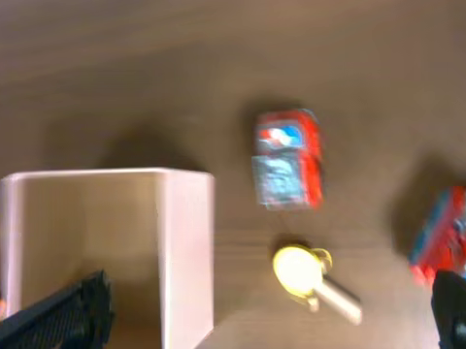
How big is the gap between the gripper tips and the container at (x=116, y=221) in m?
That's about 0.355 m.

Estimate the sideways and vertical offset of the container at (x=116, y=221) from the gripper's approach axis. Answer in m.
You'd move 0.188 m left and 0.148 m down.

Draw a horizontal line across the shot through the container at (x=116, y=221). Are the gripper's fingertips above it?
No.

